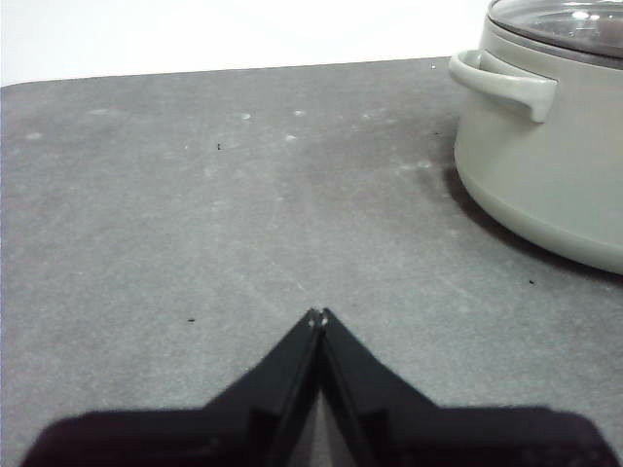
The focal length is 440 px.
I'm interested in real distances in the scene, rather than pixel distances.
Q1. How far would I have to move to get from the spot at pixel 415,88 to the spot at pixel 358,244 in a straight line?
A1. My estimate is 36.5 centimetres.

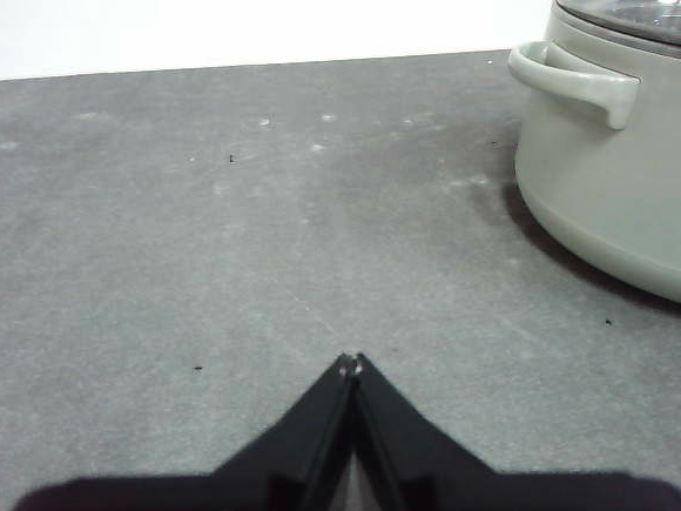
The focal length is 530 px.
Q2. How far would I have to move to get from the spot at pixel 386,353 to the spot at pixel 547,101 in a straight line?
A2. My estimate is 16.9 centimetres.

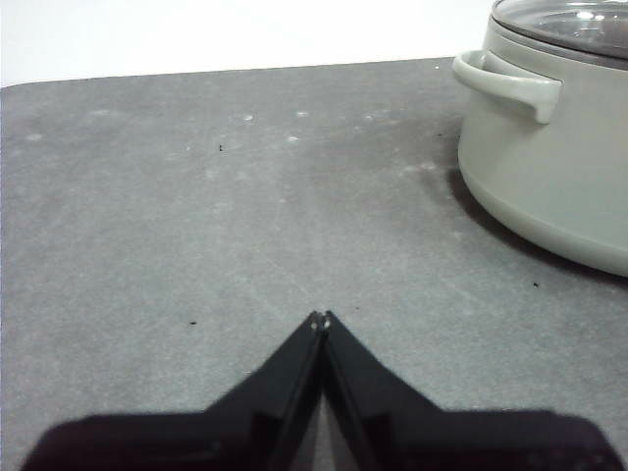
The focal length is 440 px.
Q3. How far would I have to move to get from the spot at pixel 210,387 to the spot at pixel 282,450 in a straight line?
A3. My estimate is 18.0 centimetres.

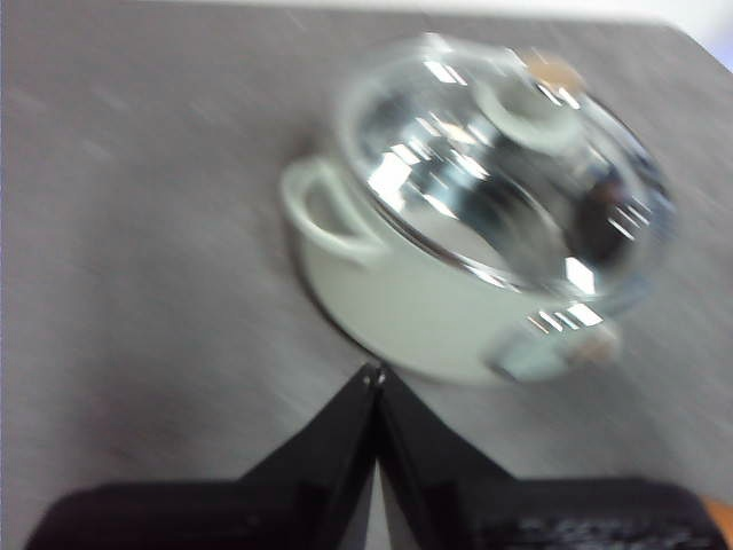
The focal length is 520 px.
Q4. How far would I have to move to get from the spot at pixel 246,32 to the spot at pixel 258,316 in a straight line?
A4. My estimate is 38.8 centimetres.

